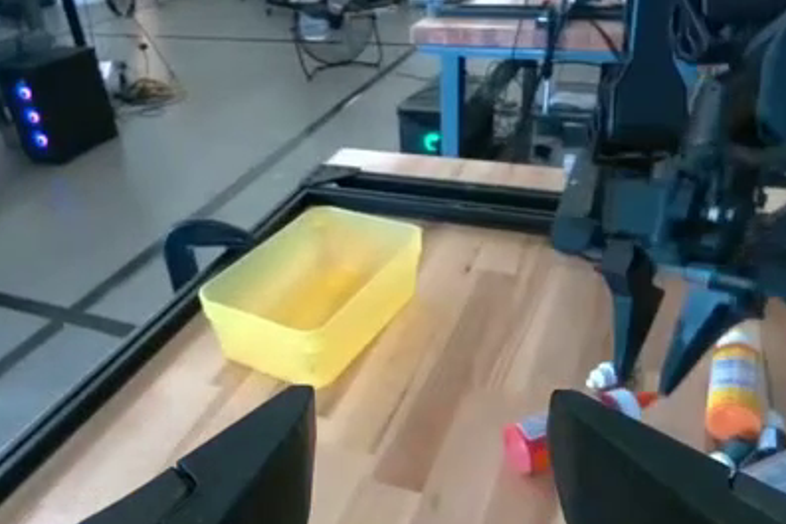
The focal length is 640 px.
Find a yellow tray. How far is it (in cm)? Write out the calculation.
Position in the image: (311, 293)
Endpoints: (231, 359), (414, 226)
Size in pixels = √((414 - 231)² + (359 - 226)²) = 226 px
Physical size ≈ 20.9 cm
Distance from the camera = focal length × physical size / size in pixels = 640 × 20.9 / 226 = 59.2 cm
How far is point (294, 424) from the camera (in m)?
0.088
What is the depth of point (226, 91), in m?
4.246
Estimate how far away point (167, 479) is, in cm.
7.1
